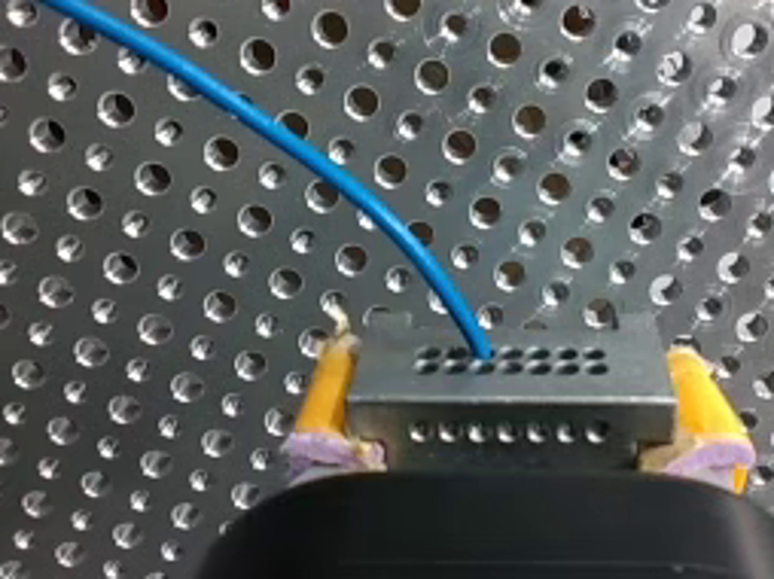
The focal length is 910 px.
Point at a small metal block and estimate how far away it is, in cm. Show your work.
Location: (562, 403)
Edge pixels: (352, 390), (671, 394)
Apparent span = sqrt((671 - 352)**2 + (394 - 390)**2) = 319 px
Actual span ~ 3.9 cm
Depth = focal length * actual span / apparent span = 910 * 3.9 / 319 = 11.1 cm
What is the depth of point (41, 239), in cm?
25.1
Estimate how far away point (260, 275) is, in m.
0.257
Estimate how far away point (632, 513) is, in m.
0.082
